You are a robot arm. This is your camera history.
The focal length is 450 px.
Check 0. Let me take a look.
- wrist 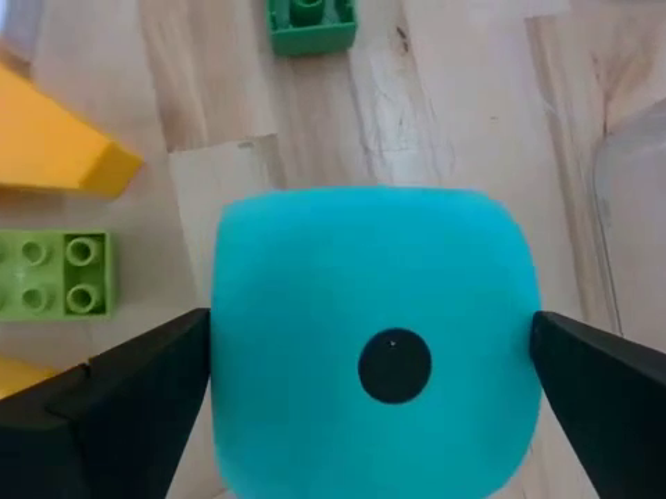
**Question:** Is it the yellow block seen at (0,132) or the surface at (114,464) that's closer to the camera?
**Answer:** the surface at (114,464)

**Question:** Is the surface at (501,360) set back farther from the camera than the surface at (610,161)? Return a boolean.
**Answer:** false

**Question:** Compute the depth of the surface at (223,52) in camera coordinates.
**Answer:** ~17.9 centimeters

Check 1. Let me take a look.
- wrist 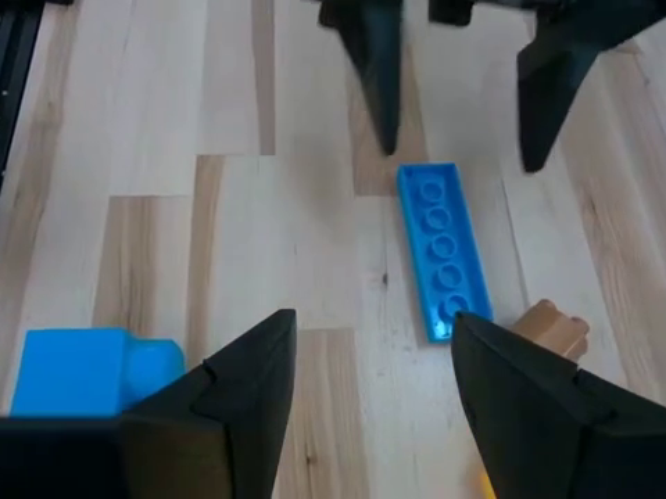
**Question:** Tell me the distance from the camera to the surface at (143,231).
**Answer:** ~23.3 centimeters

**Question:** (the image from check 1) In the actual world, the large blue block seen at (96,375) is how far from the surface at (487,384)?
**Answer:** ~15.3 centimeters

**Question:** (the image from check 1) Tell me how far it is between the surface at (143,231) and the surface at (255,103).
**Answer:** ~10.1 centimeters

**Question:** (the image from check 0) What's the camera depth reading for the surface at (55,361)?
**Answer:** ~17.6 centimeters

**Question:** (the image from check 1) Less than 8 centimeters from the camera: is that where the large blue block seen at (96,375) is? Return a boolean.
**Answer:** false

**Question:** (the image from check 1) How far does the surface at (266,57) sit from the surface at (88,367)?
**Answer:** ~20.7 centimeters

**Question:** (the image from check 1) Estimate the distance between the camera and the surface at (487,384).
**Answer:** ~8.5 centimeters

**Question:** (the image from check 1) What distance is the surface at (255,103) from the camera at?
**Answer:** ~27.0 centimeters

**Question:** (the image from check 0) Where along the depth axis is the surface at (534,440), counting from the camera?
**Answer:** ~19.0 centimeters

